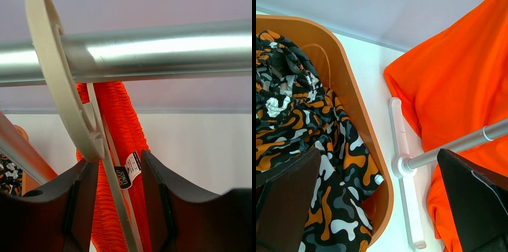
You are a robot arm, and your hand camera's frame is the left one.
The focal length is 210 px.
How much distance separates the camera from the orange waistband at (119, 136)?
21.2 cm.
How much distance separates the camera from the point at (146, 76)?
8.0 cm.
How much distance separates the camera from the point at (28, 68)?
8.2 cm.
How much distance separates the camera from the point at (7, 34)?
53.4 cm.
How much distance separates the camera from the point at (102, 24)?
48.8 cm.
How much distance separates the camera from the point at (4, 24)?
50.9 cm.
